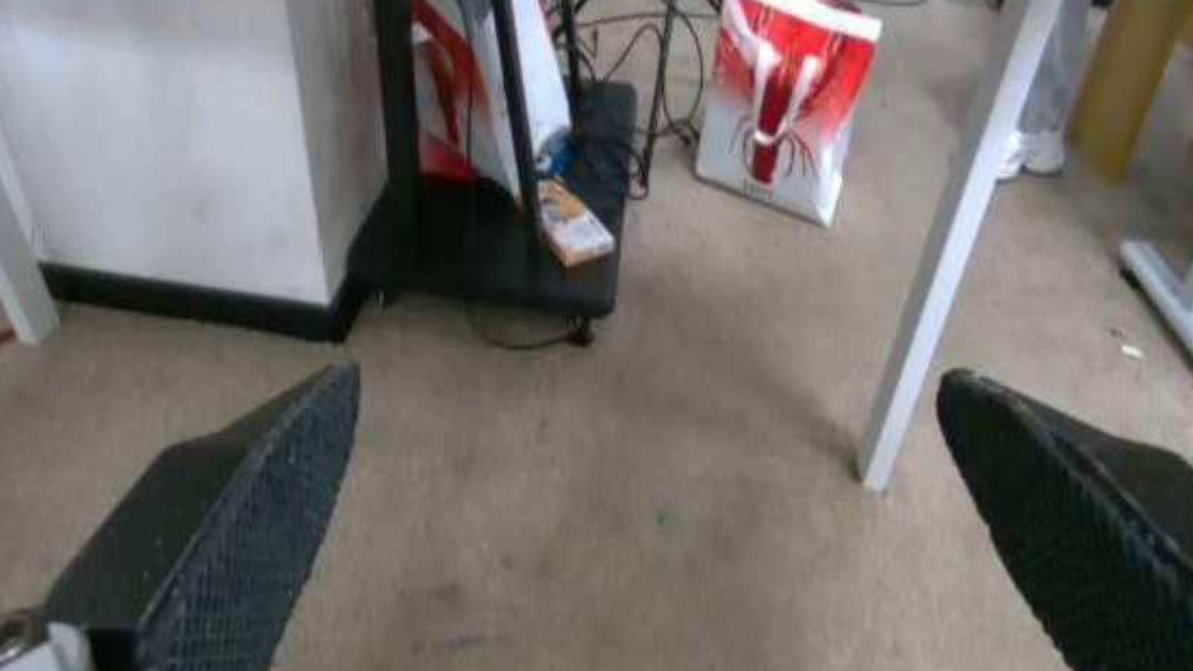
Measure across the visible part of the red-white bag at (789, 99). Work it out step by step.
Real size ≈ 26.4 cm
Edge pixels: (713, 80), (852, 115)
Size in pixels = √((852 − 713)² + (115 − 80)²) = 143 px
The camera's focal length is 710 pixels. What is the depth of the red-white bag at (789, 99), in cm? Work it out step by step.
Distance from the camera = focal length × real size / size in pixels = 710 × 26.4 / 143 = 131.1 cm
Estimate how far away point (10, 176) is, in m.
0.97
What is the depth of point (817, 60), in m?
1.27
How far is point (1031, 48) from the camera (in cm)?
65.1
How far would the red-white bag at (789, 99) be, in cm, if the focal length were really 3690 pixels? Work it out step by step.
Distance from the camera = focal length × real size / size in pixels = 3690 × 26.4 / 143 = 681.2 cm
